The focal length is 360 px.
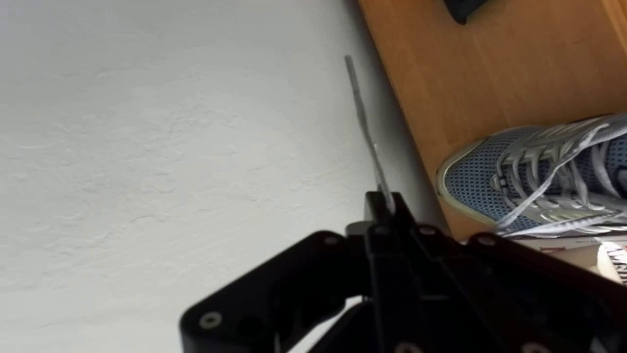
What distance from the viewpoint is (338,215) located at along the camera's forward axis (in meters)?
0.40

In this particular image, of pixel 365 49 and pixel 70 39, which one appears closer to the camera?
pixel 70 39

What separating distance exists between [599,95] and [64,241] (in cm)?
43.6

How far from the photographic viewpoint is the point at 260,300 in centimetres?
9.2

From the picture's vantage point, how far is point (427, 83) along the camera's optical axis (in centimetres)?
41.9

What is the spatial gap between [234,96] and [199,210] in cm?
12.2

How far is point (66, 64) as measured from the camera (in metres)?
0.29

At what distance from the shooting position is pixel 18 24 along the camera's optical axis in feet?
0.91

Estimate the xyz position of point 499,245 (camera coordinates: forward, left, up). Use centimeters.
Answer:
(11.7, -6.0, -2.2)

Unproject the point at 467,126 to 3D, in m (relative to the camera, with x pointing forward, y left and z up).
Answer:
(0.396, -0.168, 0.056)

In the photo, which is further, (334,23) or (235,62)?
(334,23)

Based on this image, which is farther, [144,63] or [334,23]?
[334,23]

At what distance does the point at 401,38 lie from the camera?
1.406ft

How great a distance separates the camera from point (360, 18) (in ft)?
1.64

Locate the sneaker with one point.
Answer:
(479, 172)

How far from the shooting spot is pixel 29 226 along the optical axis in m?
0.25

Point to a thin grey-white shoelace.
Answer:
(361, 115)

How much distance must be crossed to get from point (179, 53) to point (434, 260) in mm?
322
